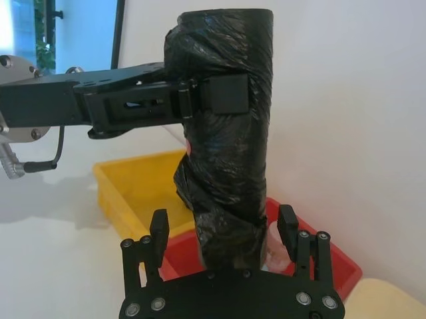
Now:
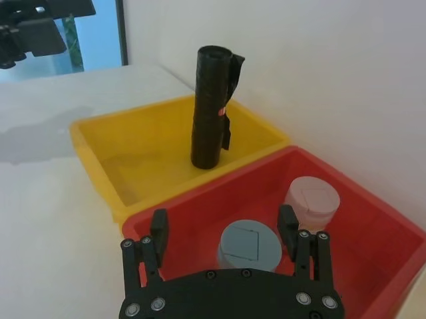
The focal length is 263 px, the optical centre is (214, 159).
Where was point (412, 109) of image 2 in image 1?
[348, 179]
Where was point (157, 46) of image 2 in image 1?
hidden
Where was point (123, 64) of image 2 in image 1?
hidden
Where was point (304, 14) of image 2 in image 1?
[279, 102]
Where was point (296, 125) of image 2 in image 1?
[267, 180]
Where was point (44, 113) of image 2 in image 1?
[48, 147]
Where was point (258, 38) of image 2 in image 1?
hidden
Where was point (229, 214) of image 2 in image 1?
hidden
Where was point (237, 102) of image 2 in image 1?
hidden
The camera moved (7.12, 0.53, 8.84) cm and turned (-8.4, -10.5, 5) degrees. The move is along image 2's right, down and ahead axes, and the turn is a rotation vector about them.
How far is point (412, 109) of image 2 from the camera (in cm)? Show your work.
In image 1: (348, 179)
Lens distortion: small
With the camera's turn undone = (348, 179) rotated by (8.4, 10.5, -5) degrees = (416, 125)
Shift in y = 125 - 109 = 16 px
Pixels from centre = 125 - 159 = -34 px
Depth = (focal length * move down - pixels from centre * move ahead) / shift = (263 * 0.53 - (-34) * 8.84) / 16 = (139.39 - (-300.56)) / 16 = 439.95 / 16 = 27.5 cm
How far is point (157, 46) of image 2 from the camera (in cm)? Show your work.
In image 1: hidden, so can't triangulate
Depth by eye ≈ 65.8 cm
